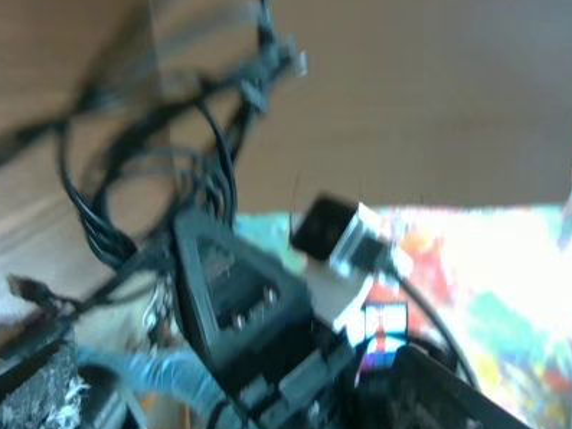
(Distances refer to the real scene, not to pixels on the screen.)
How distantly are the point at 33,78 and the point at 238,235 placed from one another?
396 millimetres

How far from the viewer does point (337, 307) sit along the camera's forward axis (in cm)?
26.7

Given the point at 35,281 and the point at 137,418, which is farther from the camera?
the point at 35,281

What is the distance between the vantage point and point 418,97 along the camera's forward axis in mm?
754

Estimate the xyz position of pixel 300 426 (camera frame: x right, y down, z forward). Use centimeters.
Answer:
(0.7, 12.1, 27.0)

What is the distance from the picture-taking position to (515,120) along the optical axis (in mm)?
741

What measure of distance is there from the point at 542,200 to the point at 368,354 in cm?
60.6

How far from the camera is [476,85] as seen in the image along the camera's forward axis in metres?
0.734

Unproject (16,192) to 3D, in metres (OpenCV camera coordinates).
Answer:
(-0.284, -0.023, 0.464)

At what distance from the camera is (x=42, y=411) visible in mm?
75

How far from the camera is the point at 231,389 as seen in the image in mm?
226

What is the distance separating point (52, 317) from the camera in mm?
519

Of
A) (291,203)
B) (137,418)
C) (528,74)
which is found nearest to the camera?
(137,418)

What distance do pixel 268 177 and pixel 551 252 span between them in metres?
1.990

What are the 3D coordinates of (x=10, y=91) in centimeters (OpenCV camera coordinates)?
(-28.7, -12.8, 45.5)

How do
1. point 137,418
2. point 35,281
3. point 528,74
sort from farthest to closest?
point 528,74, point 35,281, point 137,418

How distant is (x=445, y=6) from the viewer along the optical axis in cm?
70.1

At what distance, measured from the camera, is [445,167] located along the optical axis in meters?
0.785

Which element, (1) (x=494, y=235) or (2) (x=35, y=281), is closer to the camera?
(2) (x=35, y=281)

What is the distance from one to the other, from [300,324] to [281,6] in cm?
62.1

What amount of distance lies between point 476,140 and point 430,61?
145mm

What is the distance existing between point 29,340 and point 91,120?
289 millimetres

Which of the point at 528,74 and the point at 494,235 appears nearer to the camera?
the point at 528,74
